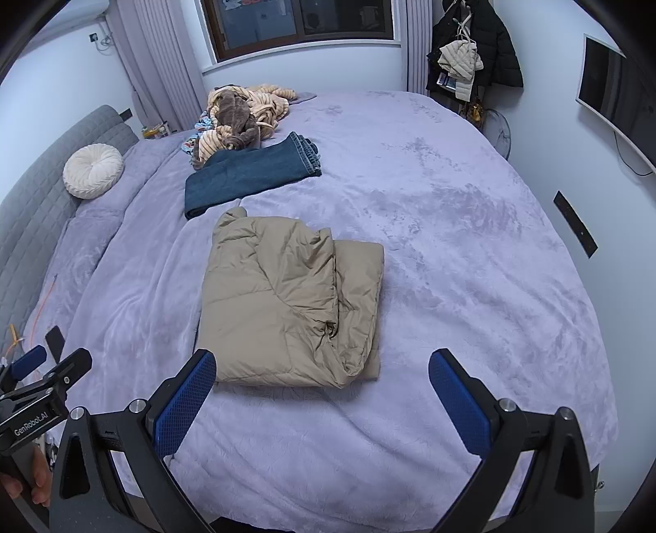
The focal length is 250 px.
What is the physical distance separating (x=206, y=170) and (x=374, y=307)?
2.336 ft

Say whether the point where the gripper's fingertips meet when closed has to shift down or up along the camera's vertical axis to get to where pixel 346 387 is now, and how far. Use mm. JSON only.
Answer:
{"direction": "down", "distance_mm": 137}

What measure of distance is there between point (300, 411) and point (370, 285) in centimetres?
23.4

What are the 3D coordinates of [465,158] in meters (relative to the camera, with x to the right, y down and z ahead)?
(0.501, -0.419, 0.718)

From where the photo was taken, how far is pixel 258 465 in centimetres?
31.6

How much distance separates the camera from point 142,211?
695 mm

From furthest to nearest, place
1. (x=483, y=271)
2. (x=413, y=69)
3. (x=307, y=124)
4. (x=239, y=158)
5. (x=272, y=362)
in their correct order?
(x=413, y=69)
(x=307, y=124)
(x=239, y=158)
(x=483, y=271)
(x=272, y=362)

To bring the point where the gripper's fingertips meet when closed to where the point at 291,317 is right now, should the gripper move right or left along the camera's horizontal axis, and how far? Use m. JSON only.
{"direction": "left", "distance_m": 0.048}

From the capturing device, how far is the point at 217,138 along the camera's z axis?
73.4 cm

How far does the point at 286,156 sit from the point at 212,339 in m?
0.618

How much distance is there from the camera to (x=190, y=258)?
1.883 feet

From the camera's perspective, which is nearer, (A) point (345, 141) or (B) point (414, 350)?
(B) point (414, 350)

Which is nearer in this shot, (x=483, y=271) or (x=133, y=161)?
(x=483, y=271)

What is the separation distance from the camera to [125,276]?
556 mm

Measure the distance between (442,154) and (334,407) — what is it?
2.780ft

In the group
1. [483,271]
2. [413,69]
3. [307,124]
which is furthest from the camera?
[413,69]

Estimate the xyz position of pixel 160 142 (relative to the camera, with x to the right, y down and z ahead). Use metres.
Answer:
(-0.981, -0.803, 1.109)

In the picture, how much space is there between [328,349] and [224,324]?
0.164m

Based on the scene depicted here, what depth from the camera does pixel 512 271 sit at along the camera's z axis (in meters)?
0.434

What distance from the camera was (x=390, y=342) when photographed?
39.4 cm

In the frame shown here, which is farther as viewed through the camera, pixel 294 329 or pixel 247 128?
pixel 247 128

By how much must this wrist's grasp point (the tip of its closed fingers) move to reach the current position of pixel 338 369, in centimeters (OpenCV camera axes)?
(1.6, 8.1, 17.6)

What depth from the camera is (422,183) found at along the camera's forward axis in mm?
658

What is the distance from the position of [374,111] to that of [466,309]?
1.029m

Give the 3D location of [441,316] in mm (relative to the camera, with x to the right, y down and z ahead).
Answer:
(208, 70, 410)

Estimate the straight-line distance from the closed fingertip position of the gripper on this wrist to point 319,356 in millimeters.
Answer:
206

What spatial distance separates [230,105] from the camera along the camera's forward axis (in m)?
0.780
